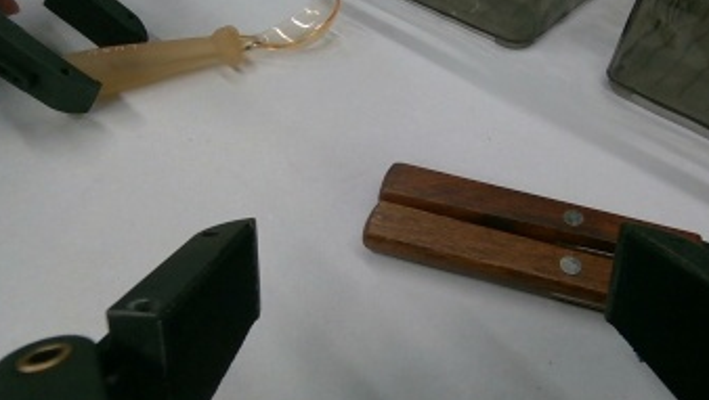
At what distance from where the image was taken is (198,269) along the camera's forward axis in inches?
2.74

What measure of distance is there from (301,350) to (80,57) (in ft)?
0.528

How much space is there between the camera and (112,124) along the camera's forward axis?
19.8 cm

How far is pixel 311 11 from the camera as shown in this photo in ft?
0.779

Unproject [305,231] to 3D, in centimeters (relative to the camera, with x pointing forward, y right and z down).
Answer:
(15.3, -1.6, 1.1)

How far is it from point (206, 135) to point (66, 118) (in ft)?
0.220

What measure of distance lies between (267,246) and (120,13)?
5.72 inches

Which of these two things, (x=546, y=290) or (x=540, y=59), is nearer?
(x=546, y=290)

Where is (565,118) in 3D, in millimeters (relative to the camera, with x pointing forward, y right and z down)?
(172, 82, -32)

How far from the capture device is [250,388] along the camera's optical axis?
0.123 m

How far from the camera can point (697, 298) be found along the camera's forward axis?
6.5 cm

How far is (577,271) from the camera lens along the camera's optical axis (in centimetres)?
12.4

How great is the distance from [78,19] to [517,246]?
0.716 feet

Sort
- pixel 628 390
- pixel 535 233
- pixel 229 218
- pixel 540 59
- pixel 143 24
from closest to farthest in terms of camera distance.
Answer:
pixel 628 390
pixel 535 233
pixel 229 218
pixel 540 59
pixel 143 24

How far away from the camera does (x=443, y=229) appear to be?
136mm

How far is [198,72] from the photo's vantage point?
0.704 ft

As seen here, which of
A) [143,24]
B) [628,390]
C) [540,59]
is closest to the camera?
[628,390]

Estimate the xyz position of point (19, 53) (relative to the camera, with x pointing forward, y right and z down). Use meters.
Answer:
(0.174, -0.120, -0.053)

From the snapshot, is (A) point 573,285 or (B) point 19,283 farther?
(B) point 19,283

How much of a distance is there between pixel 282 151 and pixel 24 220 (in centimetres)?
9.4

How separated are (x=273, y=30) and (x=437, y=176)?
0.425 feet

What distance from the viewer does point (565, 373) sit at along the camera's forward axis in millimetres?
115

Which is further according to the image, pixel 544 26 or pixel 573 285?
pixel 544 26
